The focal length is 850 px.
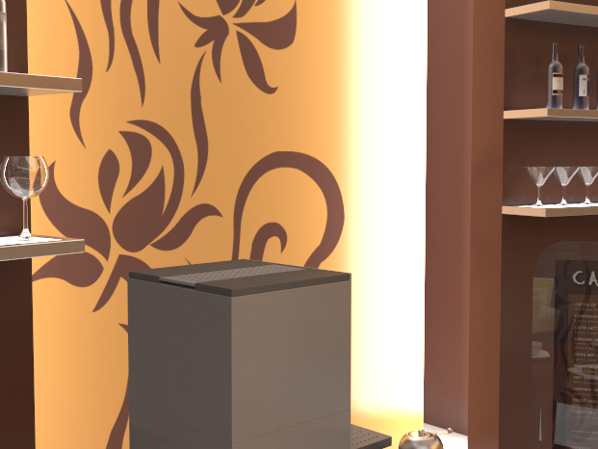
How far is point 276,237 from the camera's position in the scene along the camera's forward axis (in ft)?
13.1

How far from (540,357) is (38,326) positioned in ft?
8.21

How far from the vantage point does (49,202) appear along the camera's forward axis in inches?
128

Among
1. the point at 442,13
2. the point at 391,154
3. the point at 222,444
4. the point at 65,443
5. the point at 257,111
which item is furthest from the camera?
the point at 442,13

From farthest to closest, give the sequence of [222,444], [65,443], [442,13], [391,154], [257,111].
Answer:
1. [442,13]
2. [391,154]
3. [257,111]
4. [65,443]
5. [222,444]

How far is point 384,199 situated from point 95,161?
1.64m

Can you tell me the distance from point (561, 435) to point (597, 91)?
309 centimetres

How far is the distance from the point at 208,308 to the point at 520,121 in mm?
2907

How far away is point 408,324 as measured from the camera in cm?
460

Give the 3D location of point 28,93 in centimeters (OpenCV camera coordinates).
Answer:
(-73, -35, 228)

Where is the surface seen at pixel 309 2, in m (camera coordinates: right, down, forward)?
(0.05, -1.05, 4.03)

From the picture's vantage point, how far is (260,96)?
12.7 feet

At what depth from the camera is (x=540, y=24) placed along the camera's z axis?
3.88 metres

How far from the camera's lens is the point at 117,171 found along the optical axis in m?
3.43

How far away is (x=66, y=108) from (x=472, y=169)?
1849mm

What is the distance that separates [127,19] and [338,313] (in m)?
2.40

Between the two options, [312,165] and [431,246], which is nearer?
[312,165]

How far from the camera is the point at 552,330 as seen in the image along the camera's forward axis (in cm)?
114

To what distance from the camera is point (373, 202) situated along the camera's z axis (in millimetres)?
4377

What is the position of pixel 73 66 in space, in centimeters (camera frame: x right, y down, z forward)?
(-87, -61, 329)

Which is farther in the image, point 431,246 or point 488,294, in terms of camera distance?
point 431,246

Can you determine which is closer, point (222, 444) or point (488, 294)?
point (222, 444)

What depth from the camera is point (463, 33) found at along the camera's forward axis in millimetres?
4900
